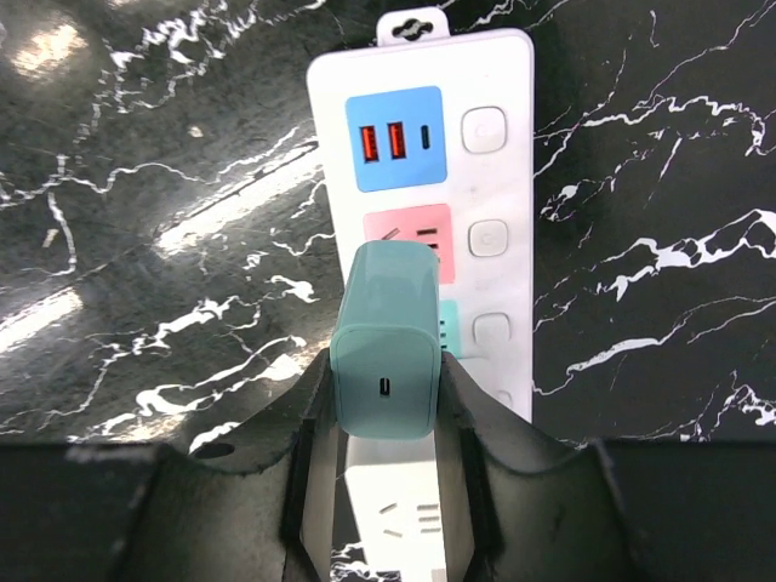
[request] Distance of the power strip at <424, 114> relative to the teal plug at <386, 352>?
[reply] 9.3 centimeters.
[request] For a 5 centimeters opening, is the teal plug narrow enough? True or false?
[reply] True.
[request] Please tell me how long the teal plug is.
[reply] 5.9 centimeters.
